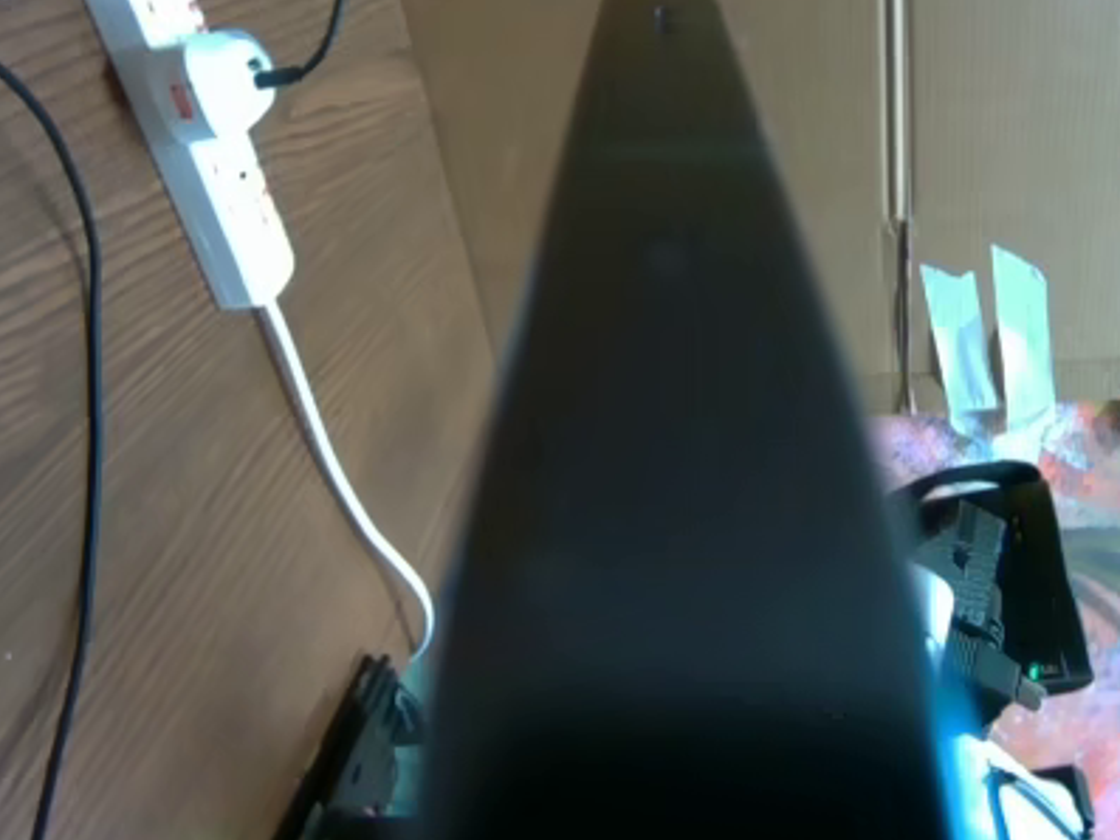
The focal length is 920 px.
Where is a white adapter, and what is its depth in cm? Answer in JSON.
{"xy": [187, 69], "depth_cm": 45.0}
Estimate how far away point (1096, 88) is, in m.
0.82
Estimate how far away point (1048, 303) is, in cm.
93.1
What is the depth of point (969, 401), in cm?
99.5
